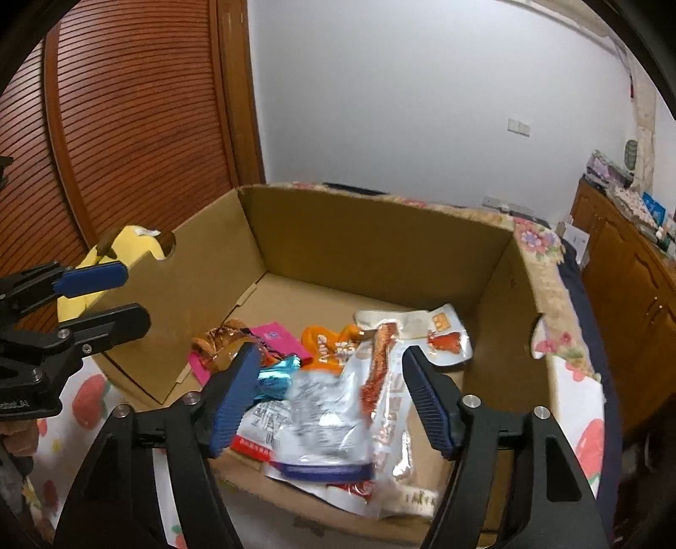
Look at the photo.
Comparing how far pixel x=496, y=318 and pixel x=216, y=262 are from the camera, the farther is pixel x=216, y=262.
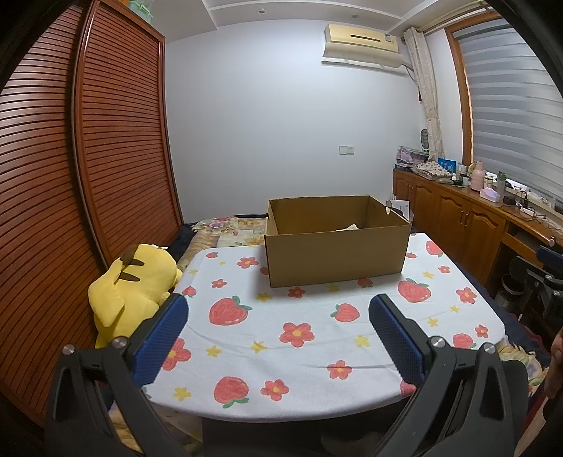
Comparing how far pixel x=169, y=227 and pixel x=347, y=155 are from the camera, the farther is pixel x=347, y=155.
